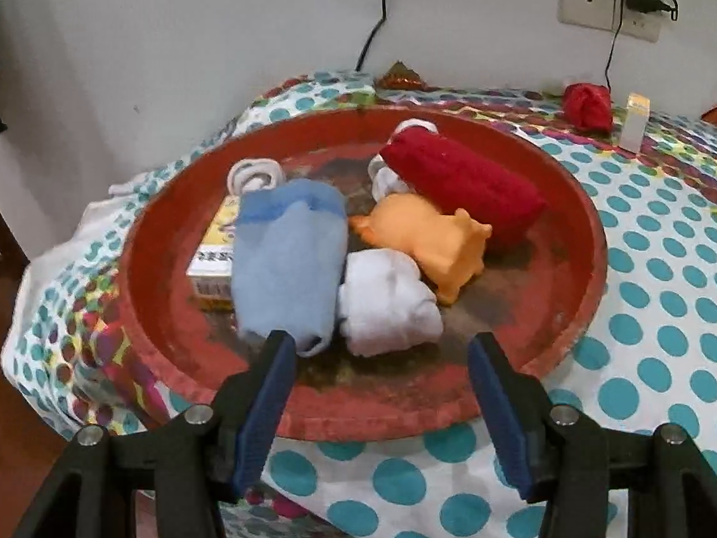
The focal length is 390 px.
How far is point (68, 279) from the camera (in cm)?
39.9
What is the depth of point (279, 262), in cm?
18.8
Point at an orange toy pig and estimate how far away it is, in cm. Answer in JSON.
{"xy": [449, 246], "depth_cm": 20.6}
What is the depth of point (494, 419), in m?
0.09
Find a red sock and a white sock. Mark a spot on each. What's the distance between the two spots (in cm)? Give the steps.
Red sock: at (442, 169), depth ≈ 22.3 cm
White sock: at (388, 309), depth ≈ 17.0 cm
Offset in the image plane ≈ 7.8 cm
Depth offset = 22.3 − 17.0 = 5.3 cm
Straight-line distance = √(offset in the image plane² + depth offset²) = √(7.8² + 5.3²) = 9.4 cm
